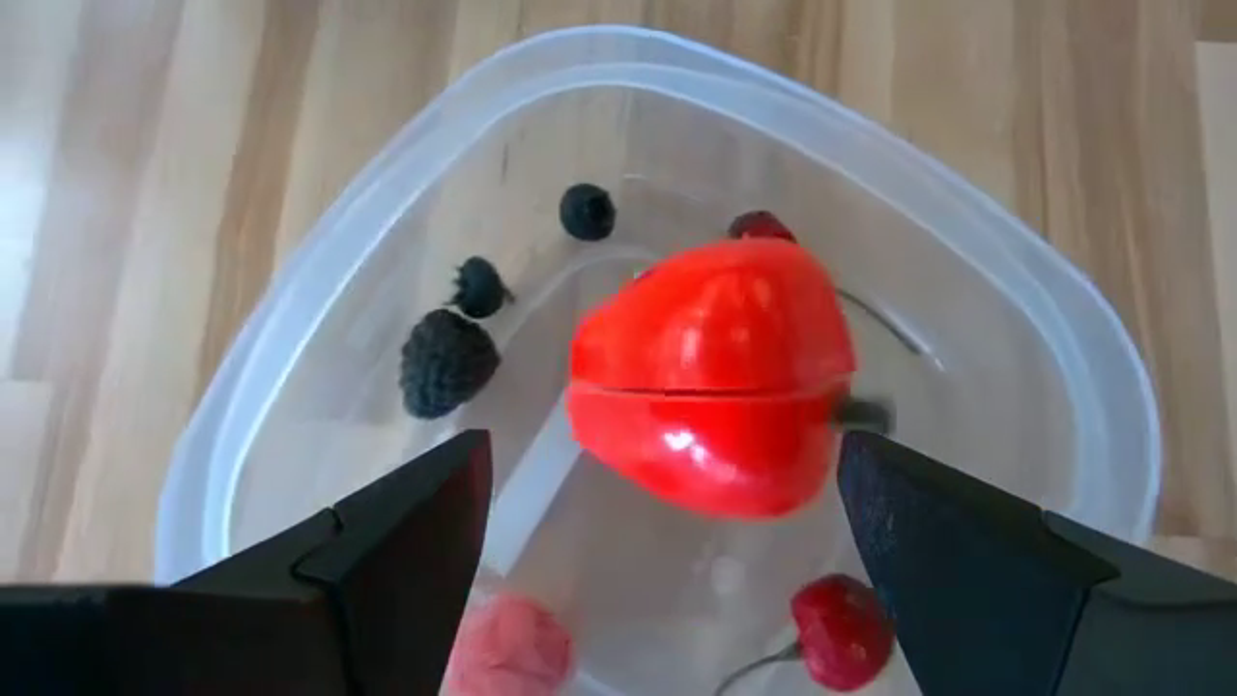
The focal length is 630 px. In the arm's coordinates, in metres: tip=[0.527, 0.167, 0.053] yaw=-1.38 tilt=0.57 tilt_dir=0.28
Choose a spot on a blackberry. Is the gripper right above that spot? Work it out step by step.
Blackberry: at (449, 364)
Where the gripper would land: (681, 463)
Gap right in the picture: about -0.055 m
Gap up in the picture: about 0.026 m
Picture right, in the arm's axes = (cos(yaw), sin(yaw)) = (cos(-1.38), sin(-1.38)) = (0.190, -0.982)
Picture up, in the arm's axes = (-sin(yaw), cos(yaw)) = (0.982, 0.190)
Move = gap right * picture right + gap up * picture up = -0.055 * (0.190, -0.982) + 0.026 * (0.982, 0.190) = (0.015, 0.059) m
New position = tip + move = (0.527, 0.167) + (0.015, 0.059) = (0.542, 0.226) m
Length of the move = sqrt(0.015^2 + 0.059^2) = 0.061 m
Lined up (within 0.02 m)? 0.061 >= 0.02, so no
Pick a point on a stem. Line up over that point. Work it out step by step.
Stem: at (793, 650)
Where the gripper would land: (681, 463)
Gap right in the picture: about 0.028 m
Gap up in the picture: about -0.043 m
Picture right, in the arm's axes = (cos(yaw), sin(yaw)) = (cos(-1.38), sin(-1.38)) = (0.190, -0.982)
Picture up, in the arm's axes = (-sin(yaw), cos(yaw)) = (0.982, 0.190)
Move = gap right * picture right + gap up * picture up = 0.028 * (0.190, -0.982) + (-0.043) * (0.982, 0.190) = (-0.037, -0.036) m
New position = tip + move = (0.527, 0.167) + (-0.037, -0.036) = (0.490, 0.131) m
Length of the move = sqrt((-0.037)^2 + (-0.036)^2) = 0.052 m
Lined up before the move (within 0.02 m)? 0.052 >= 0.02, so no
